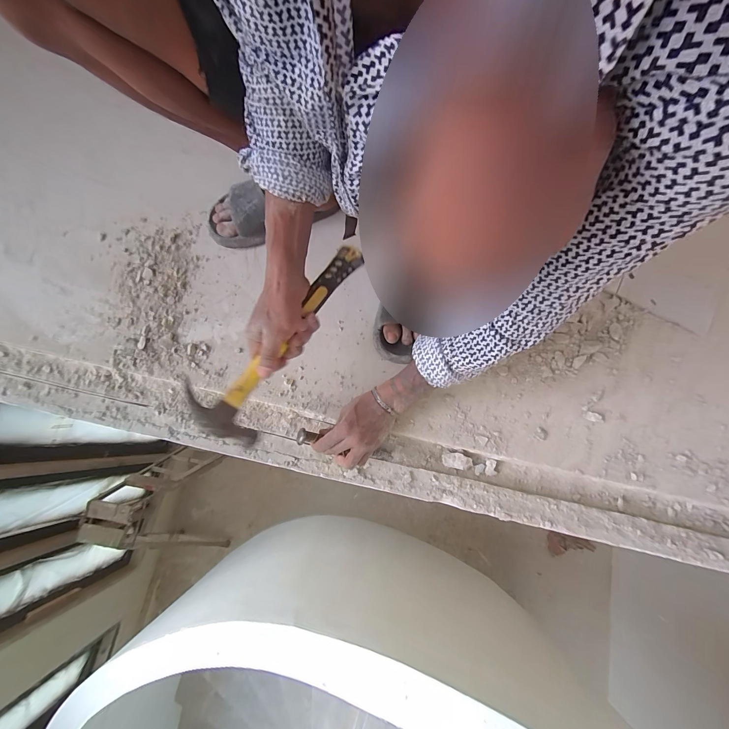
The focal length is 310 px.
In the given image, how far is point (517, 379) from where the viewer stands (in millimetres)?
568

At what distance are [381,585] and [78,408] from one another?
1547 millimetres

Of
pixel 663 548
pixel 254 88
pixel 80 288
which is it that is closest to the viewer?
pixel 254 88

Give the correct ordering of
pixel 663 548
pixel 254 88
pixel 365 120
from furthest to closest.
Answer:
1. pixel 663 548
2. pixel 254 88
3. pixel 365 120

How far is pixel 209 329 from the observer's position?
59.6 cm

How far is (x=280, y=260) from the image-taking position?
38.3 cm

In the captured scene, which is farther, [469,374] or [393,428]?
[393,428]

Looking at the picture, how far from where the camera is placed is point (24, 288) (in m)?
0.63

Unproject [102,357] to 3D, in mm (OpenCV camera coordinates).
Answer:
(-487, -13, 585)

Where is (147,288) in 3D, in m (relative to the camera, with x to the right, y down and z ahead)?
(-0.418, -0.148, 0.607)

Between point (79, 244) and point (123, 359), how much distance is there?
0.29 metres

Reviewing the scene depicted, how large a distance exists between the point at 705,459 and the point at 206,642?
1.39 metres

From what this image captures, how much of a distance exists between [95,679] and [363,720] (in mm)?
1262

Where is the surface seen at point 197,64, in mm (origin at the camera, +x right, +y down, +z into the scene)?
(-175, -316, 331)

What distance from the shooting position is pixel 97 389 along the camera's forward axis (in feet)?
2.02

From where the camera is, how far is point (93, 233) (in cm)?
65.4

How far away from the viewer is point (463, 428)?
55.0cm

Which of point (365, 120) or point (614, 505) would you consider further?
point (614, 505)

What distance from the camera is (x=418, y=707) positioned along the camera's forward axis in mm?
792

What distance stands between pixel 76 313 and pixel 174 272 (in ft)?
0.69

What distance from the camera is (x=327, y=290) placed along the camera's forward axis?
43.8 centimetres

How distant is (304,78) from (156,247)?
50.8 centimetres
